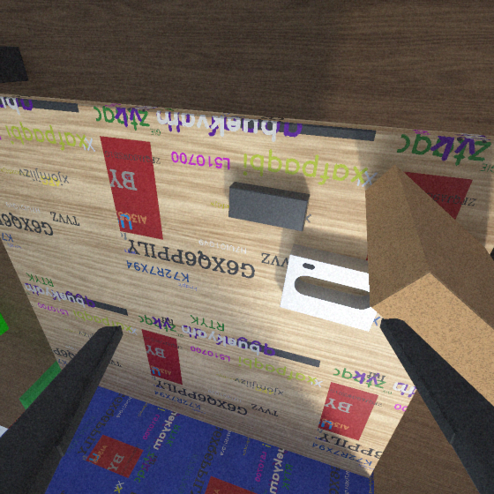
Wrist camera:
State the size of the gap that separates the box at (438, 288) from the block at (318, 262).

2 inches.

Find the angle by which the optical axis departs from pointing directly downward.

36 deg.

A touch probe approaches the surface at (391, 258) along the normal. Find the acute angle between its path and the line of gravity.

90 deg.

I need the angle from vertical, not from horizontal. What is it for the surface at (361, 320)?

90 deg.

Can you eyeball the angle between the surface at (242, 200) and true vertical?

90 deg.

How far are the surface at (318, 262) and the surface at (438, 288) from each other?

9 inches.

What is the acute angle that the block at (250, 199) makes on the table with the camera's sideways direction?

3 deg.

